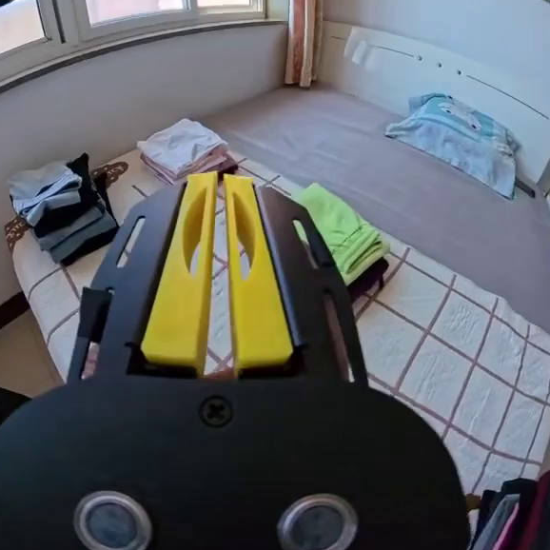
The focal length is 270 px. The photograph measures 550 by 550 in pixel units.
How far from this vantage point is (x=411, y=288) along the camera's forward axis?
582mm

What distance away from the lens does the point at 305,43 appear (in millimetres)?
1059

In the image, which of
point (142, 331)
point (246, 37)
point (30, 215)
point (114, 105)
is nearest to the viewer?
point (142, 331)

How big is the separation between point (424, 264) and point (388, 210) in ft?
0.648

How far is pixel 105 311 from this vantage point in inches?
2.60

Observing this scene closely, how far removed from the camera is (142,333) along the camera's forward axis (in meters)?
0.064

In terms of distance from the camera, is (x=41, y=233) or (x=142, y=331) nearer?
(x=142, y=331)

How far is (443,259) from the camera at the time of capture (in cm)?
64.0

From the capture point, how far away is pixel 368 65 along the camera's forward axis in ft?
3.810

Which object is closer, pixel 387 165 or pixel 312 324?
pixel 312 324

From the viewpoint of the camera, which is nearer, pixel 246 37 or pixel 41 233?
pixel 41 233

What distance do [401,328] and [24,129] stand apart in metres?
1.157

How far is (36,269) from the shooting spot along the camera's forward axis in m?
0.500

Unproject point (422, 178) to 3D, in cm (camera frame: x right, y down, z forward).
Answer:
(55.3, -31.7, 86.3)

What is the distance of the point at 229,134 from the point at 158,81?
1.197 feet

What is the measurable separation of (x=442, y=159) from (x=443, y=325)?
82.2 cm

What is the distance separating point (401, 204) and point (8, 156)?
1260mm

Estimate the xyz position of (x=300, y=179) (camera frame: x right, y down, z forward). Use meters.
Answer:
(0.085, -0.293, 0.797)

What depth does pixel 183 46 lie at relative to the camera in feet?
2.439

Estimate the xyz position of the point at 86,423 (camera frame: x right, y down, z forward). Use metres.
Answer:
(-0.036, 0.033, 0.043)

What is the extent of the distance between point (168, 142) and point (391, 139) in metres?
0.934

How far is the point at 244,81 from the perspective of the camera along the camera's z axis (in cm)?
110.1

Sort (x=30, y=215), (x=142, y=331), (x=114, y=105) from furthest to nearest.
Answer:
(x=114, y=105) → (x=30, y=215) → (x=142, y=331)
